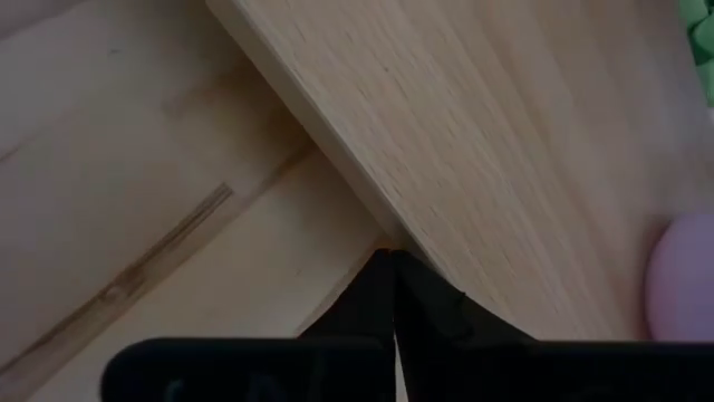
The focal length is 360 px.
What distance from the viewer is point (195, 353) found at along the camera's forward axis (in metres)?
0.034

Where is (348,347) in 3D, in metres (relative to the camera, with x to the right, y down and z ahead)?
(-0.001, 0.014, 0.034)

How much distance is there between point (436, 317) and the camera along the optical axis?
6.4 cm

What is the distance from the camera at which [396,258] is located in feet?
0.310

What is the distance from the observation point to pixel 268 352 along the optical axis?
0.111 feet

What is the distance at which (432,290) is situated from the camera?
2.94 inches

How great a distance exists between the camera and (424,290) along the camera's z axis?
7.5 cm

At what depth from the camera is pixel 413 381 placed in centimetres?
7.6

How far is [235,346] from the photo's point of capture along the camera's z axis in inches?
1.35

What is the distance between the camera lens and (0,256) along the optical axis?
9.2 centimetres
